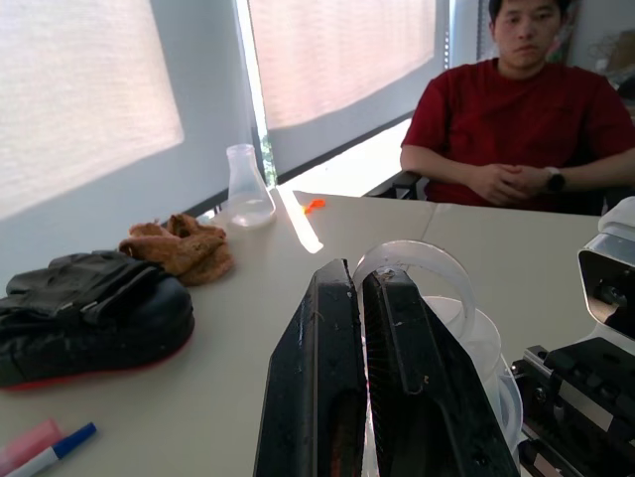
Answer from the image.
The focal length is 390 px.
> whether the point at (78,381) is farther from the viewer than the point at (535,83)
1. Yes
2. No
2
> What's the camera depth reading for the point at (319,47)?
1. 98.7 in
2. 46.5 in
2
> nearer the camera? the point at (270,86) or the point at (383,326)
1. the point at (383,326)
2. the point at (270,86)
1
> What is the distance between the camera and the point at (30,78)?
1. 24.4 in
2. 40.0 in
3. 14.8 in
1
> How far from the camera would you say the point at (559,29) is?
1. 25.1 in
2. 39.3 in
2
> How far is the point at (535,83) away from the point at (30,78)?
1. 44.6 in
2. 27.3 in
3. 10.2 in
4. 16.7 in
1
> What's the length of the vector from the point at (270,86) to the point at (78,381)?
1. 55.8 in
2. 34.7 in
2
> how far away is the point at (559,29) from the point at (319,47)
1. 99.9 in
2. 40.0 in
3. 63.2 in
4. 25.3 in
4
